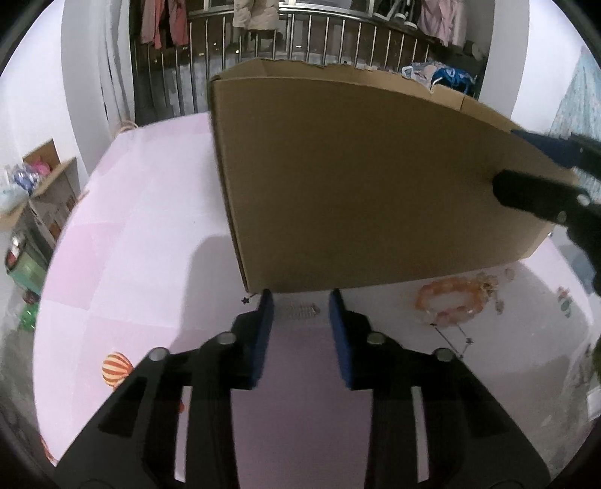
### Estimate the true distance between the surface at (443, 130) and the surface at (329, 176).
2 in.

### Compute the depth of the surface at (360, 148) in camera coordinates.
3 in.

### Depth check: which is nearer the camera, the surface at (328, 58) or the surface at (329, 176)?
The surface at (329, 176).

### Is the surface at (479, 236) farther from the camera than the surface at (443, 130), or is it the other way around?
The surface at (479, 236).

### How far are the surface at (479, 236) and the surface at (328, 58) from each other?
87 in.

